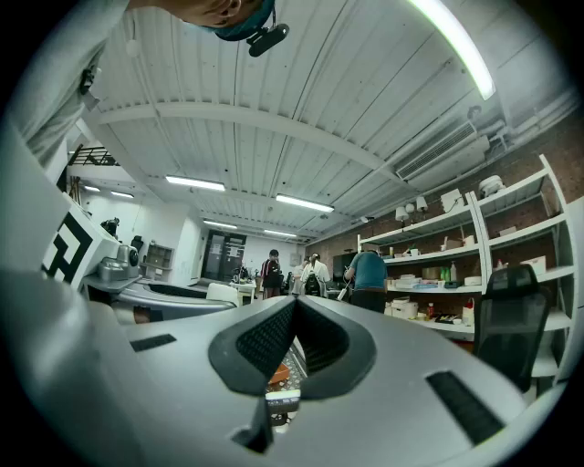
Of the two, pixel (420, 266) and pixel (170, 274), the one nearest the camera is pixel (420, 266).
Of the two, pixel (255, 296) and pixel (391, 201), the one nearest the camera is pixel (391, 201).
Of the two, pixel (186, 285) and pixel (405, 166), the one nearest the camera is pixel (405, 166).
